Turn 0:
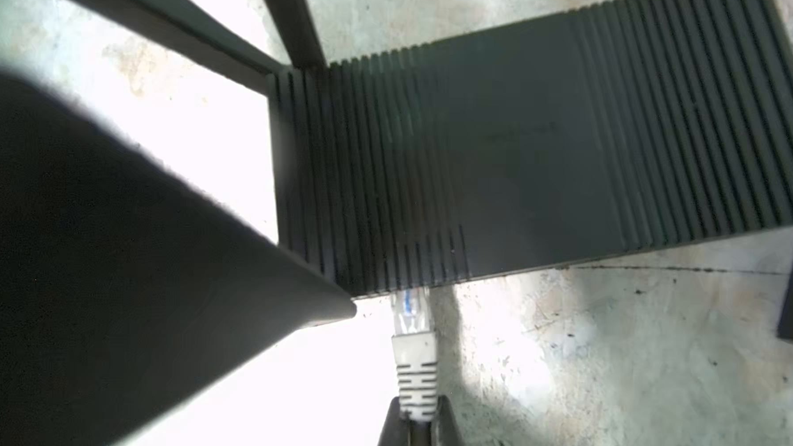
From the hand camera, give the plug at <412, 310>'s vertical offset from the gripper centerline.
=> up: 0.032 m
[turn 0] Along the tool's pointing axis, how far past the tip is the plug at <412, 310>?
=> around 0.007 m
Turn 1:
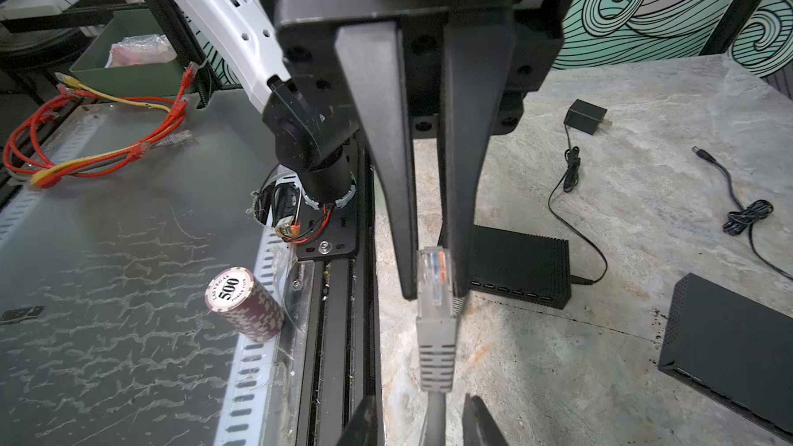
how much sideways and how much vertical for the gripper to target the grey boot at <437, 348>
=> right: 0.007 m, then up: 0.016 m
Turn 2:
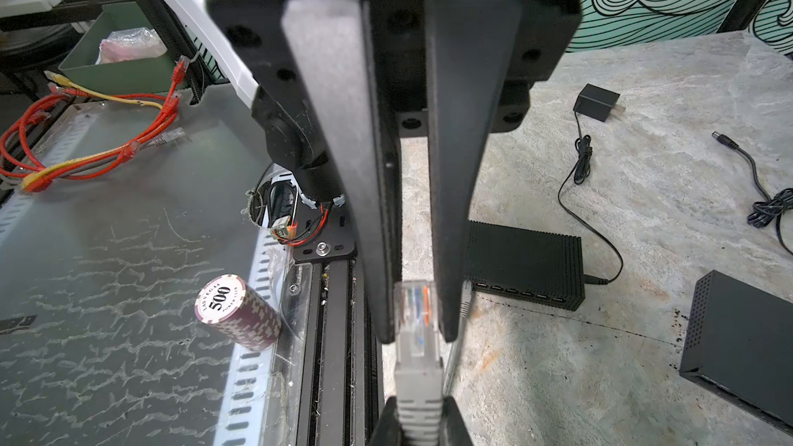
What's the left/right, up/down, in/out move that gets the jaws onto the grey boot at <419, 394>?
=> right: 0.001 m, then up: 0.020 m, then back: 0.010 m
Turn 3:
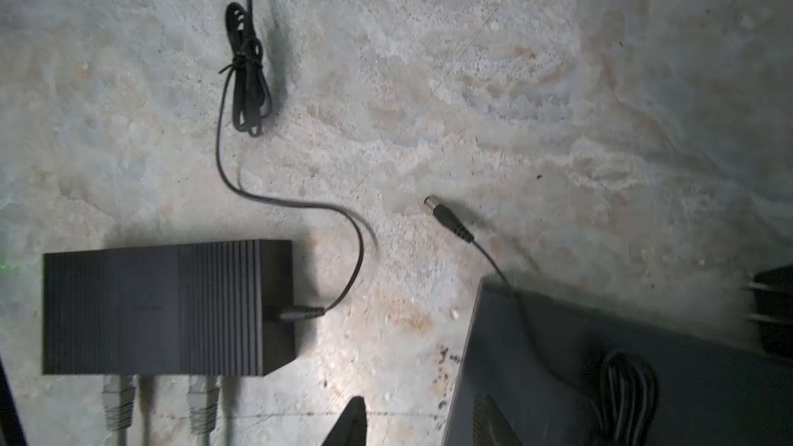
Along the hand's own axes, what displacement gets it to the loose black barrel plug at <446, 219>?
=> right: 0.017 m, then up: 0.024 m, then forward: 0.089 m
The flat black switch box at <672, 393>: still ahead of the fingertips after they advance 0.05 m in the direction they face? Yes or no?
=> no
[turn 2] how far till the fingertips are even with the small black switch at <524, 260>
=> around 0.194 m
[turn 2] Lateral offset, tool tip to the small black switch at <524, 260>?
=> right: 0.108 m
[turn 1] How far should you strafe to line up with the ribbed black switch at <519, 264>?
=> right: 0.108 m
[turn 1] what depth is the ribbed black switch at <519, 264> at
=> around 0.314 m
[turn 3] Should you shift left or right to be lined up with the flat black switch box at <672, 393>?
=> right
